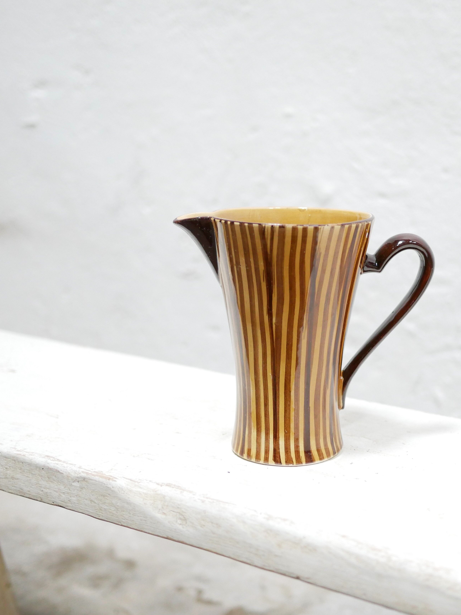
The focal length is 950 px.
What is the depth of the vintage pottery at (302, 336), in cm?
76.0
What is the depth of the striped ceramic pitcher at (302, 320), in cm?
76.0
